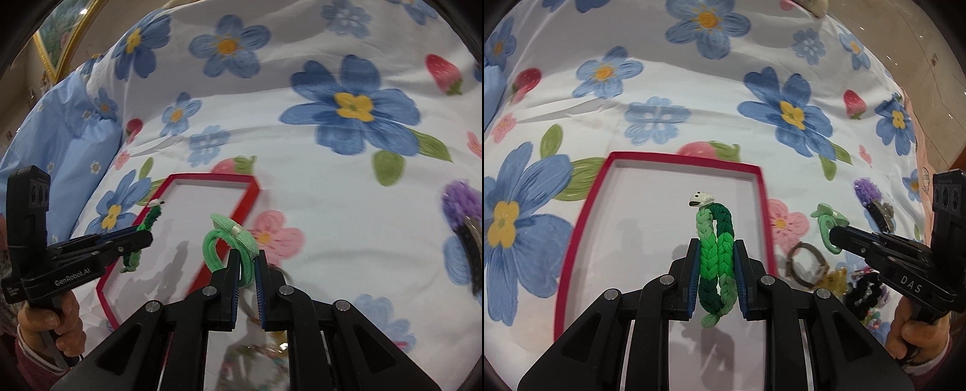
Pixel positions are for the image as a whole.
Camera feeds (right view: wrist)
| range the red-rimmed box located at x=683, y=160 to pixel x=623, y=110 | 154 mm |
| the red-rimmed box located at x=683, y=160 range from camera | 242 mm |
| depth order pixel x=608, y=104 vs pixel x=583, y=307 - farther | pixel x=608, y=104 |
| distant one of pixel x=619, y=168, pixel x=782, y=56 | pixel x=782, y=56 |
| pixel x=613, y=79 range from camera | 259 mm |
